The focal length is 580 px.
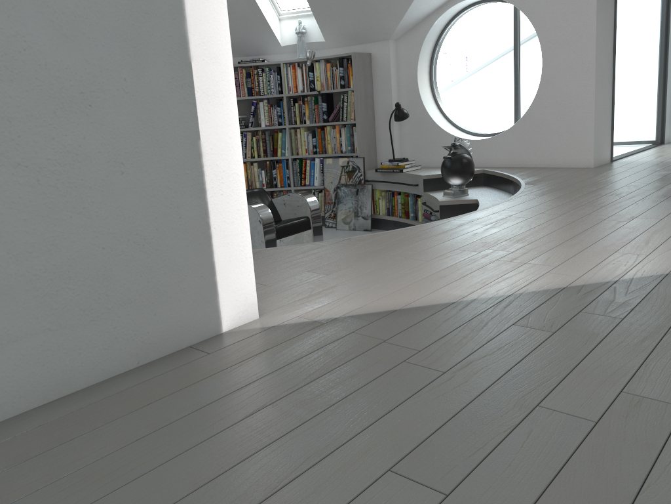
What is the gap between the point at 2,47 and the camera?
1368 millimetres

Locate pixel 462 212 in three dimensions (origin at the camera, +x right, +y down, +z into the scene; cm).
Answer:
(118, -21, 539)

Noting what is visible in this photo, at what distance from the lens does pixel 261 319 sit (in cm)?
203

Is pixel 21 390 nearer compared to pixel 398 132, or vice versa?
pixel 21 390

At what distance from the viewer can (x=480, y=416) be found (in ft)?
4.25

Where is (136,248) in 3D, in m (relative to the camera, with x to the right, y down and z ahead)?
(-0.57, 0.04, 1.67)

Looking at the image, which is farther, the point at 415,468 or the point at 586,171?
the point at 586,171

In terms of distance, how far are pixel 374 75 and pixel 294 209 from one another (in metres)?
2.26

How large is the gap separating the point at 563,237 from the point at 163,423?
87.1 inches

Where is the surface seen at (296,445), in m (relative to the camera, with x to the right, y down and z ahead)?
(-0.08, 0.45, 1.23)

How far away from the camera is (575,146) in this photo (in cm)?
568

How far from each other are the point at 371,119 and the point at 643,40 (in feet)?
80.5

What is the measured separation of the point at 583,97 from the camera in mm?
5547

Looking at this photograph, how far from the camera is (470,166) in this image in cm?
544

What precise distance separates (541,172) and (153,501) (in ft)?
16.9

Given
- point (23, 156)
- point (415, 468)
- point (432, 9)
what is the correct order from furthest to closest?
point (432, 9) → point (23, 156) → point (415, 468)

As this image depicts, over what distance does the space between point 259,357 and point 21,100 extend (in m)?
0.92

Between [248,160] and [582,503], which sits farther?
[248,160]

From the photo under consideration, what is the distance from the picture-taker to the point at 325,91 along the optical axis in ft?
22.8

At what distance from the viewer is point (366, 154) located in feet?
22.9

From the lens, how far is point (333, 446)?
1.22m

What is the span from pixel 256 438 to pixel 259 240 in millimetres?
3855

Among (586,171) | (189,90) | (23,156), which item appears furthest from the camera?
(586,171)
